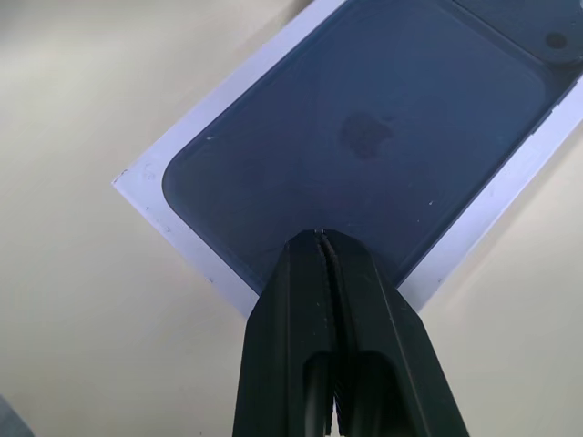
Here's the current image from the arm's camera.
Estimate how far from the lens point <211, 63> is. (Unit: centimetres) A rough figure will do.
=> 14 centimetres
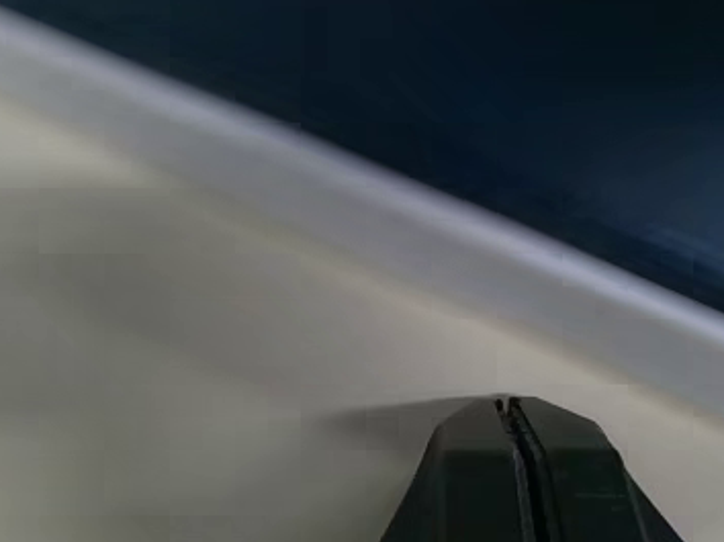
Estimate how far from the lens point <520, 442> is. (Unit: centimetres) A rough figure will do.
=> 8 centimetres
